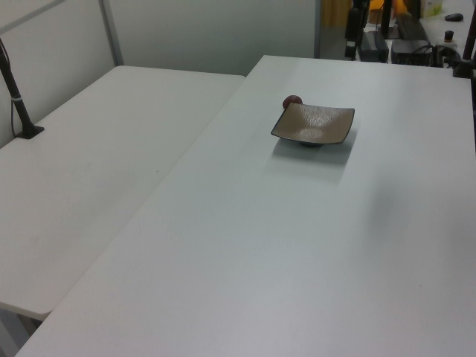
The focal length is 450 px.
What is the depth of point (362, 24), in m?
0.963
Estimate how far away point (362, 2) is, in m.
0.941
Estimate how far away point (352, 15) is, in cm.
93.0
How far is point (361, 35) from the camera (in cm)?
105.2
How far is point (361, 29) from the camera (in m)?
0.963
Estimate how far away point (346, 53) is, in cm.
98.6
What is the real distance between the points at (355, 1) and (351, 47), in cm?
9.1
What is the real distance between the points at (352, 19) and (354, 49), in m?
0.070
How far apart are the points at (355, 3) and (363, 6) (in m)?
0.019
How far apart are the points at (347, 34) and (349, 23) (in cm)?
2.2
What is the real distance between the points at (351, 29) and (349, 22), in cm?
3.6
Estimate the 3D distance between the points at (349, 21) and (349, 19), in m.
0.003
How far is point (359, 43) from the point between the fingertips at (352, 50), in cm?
4.5
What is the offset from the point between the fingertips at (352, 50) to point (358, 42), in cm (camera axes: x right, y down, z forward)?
2.1, -2.9, 2.7
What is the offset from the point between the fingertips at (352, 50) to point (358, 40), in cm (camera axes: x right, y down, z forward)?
2.0, -3.2, 2.6
